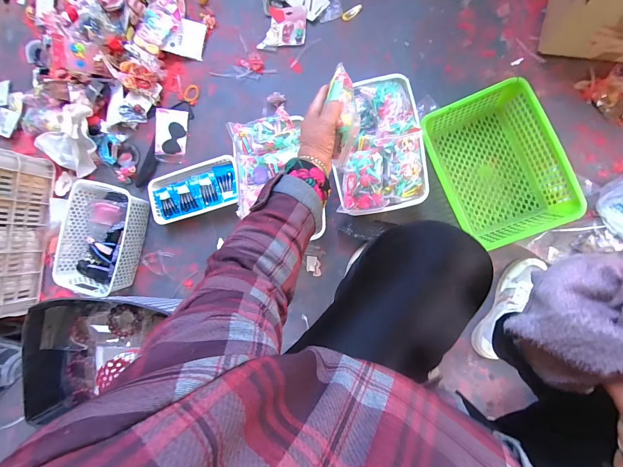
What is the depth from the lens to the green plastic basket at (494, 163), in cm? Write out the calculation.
Edge pixels: (469, 95), (532, 236)
Actual size parallel to the image plane ≈ 35.1 cm
Size in the image = √((532 - 469)² + (236 - 95)²) = 154 px
Focal length ≈ 300 px
Distance from the camera = focal length × actual size / size in the image = 300 × 35.1 / 154 = 68.4 cm
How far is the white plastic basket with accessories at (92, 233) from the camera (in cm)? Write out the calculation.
Edge pixels: (114, 185), (87, 295)
Actual size parallel to the image plane ≈ 32.1 cm
Size in the image = √((114 - 87)² + (295 - 185)²) = 113 px
Distance from the camera = focal length × actual size / size in the image = 300 × 32.1 / 113 = 85.2 cm
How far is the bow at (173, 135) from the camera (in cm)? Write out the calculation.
Edge pixels: (172, 109), (168, 161)
Actual size parallel to the image plane ≈ 15.2 cm
Size in the image = √((172 - 168)² + (161 - 109)²) = 52 px
Distance from the camera = focal length × actual size / size in the image = 300 × 15.2 / 52 = 87.7 cm
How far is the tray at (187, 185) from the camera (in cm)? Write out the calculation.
Edge pixels: (150, 204), (237, 177)
Actual size parallel to the image plane ≈ 25.3 cm
Size in the image = √((237 - 150)² + (204 - 177)²) = 91 px
Distance from the camera = focal length × actual size / size in the image = 300 × 25.3 / 91 = 83.4 cm
